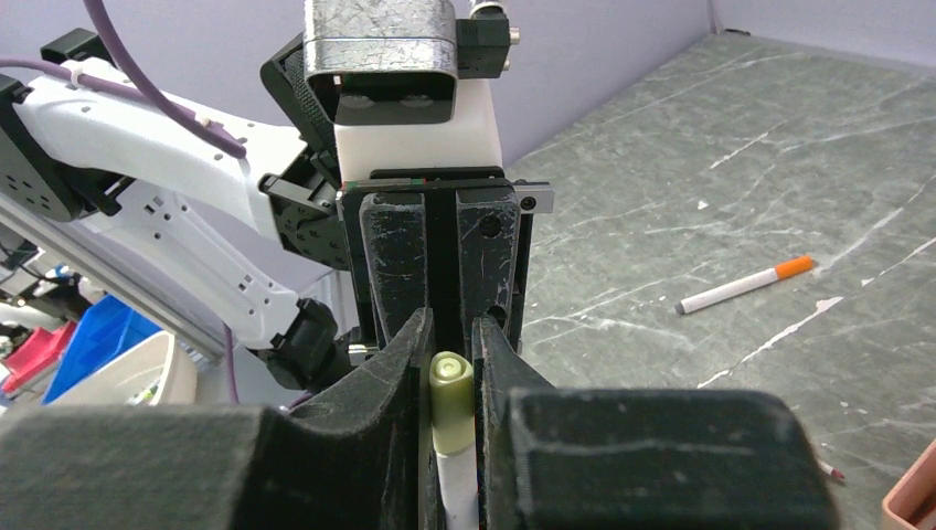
**If I put my fingers on the left side of the orange cap at pixel (797, 265), from the camera's view, are they between the orange cap at pixel (797, 265) and the pale yellow-green pen cap at pixel (449, 369)?**
yes

**If the picture were mirrored horizontally, on which side of the pale yellow-green pen cap at pixel (449, 369) would the orange cap at pixel (797, 265) show up, left or right?**
left

**If depth is the z coordinate along the optical axis, pointing away from the lens, is the depth of the orange cap at pixel (797, 265) higher than that of the pale yellow-green pen cap at pixel (449, 369)?**
yes

**If the two objects were actually the same size, which would look bigger in the image, the pale yellow-green pen cap at pixel (449, 369) or the orange cap at pixel (797, 265)?**
the pale yellow-green pen cap

